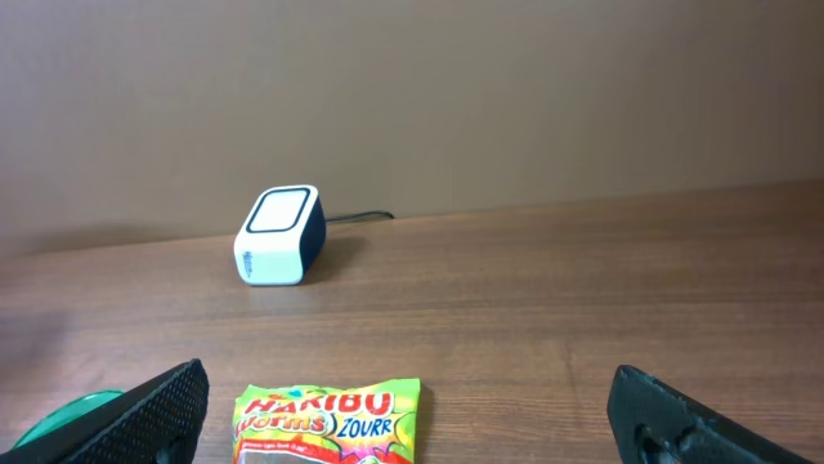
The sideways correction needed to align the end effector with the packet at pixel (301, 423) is 7.2 cm left.
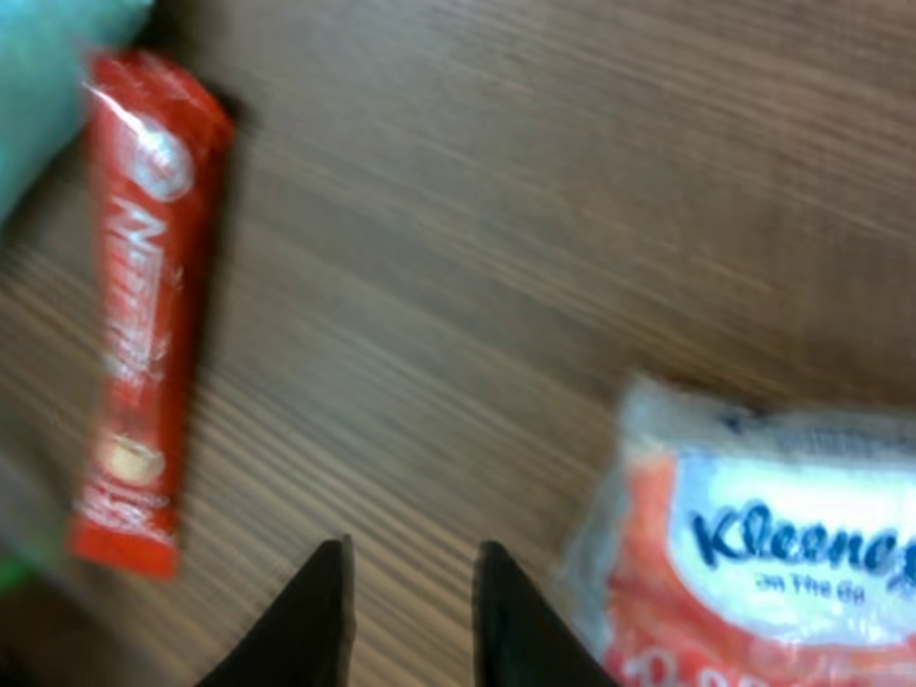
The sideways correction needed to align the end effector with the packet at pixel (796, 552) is 5.2 cm right.
